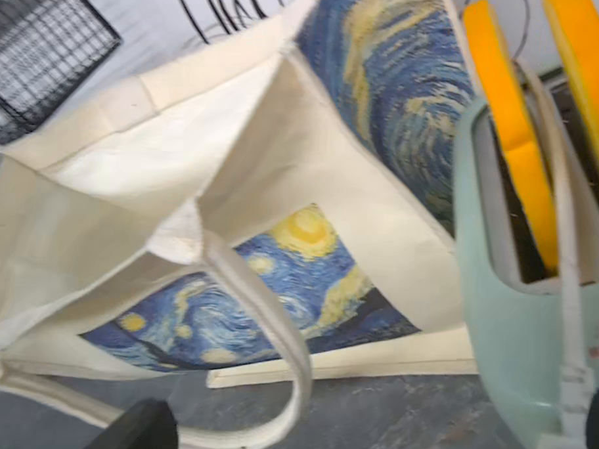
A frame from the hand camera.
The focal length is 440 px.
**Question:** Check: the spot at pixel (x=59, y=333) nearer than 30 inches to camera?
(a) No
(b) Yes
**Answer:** b

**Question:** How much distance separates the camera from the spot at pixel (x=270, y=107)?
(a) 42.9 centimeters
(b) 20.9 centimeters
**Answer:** b

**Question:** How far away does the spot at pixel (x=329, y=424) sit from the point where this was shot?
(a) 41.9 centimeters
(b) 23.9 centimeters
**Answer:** a

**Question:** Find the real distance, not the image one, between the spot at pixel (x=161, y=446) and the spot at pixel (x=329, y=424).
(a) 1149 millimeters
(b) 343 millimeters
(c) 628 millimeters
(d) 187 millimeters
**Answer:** b

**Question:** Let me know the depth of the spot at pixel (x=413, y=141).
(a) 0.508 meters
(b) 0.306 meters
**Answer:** b

